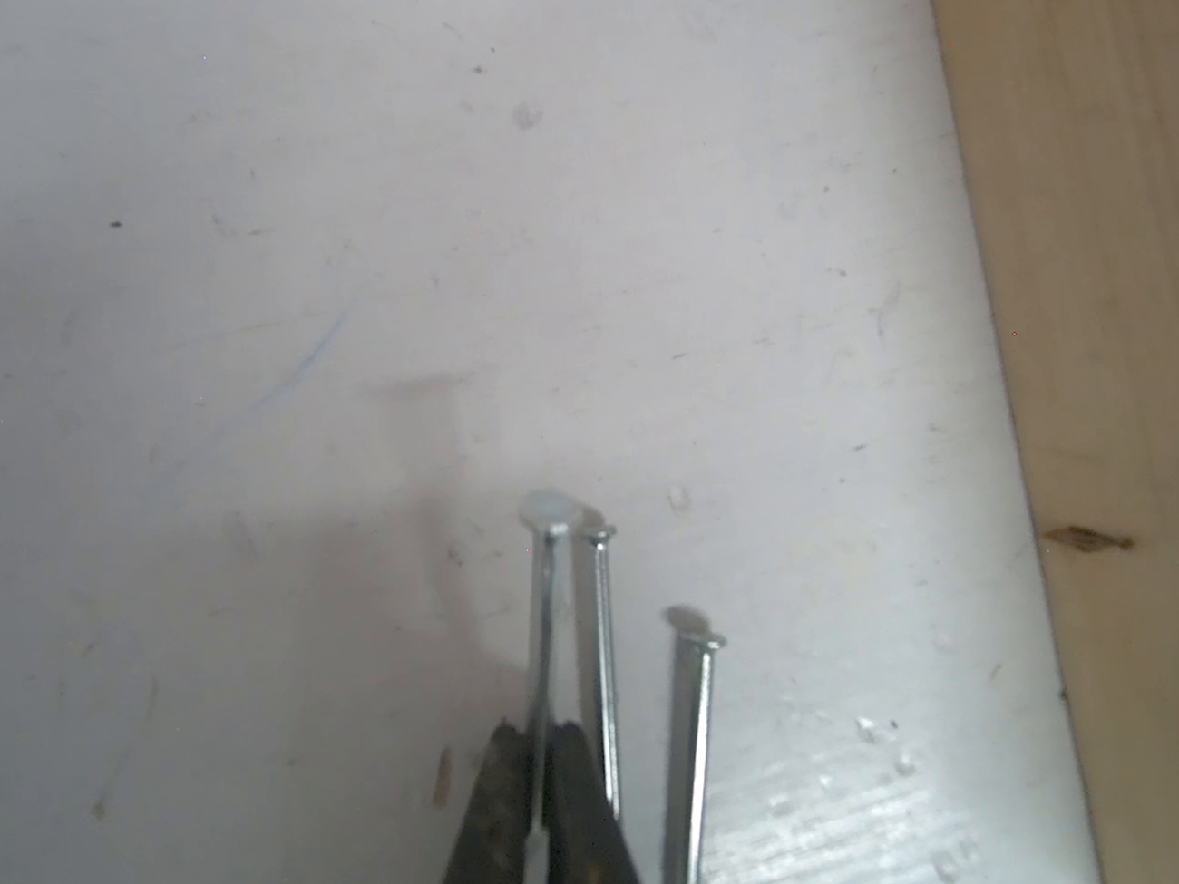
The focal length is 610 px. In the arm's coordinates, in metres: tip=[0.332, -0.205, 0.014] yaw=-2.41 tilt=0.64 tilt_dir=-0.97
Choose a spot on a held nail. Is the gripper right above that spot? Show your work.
Held nail: pixel (543, 611)
Where the gripper would land: (532, 745)
Offset right in the image ≈ 0.003 m
Offset up in the image ≈ 0.019 m
Image right, in the arm's axes = (cos(yaw), sin(yaw)) = (cos(-2.41), sin(-2.41)) = (-0.744, -0.668)
Image up, in the arm's axes = (-sin(yaw), cos(yaw)) = (0.668, -0.744)
Move = offset right * image right + offset up * image up = 0.003 * (-0.744, -0.668) + 0.019 * (0.668, -0.744) = (0.010, -0.016) m
Goal = tip + move = (0.332, -0.205) + (0.010, -0.016) = (0.342, -0.221) m
Distance to move = sqrt(0.010^2 + (-0.016)^2) = 0.019 m
Lined up (within 0.02 m)? 0.019 < 0.02, so yes
